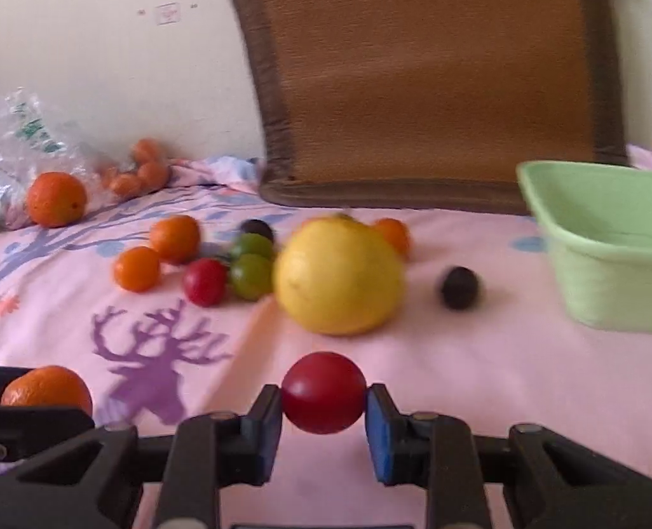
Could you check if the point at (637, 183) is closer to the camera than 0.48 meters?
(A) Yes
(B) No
A

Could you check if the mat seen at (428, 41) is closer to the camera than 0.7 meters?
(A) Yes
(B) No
A

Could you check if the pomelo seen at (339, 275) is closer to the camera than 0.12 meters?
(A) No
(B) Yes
A

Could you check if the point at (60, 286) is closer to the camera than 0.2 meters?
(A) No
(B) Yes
A

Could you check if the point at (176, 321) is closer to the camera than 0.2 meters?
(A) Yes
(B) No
B

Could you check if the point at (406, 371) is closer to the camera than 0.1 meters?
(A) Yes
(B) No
B

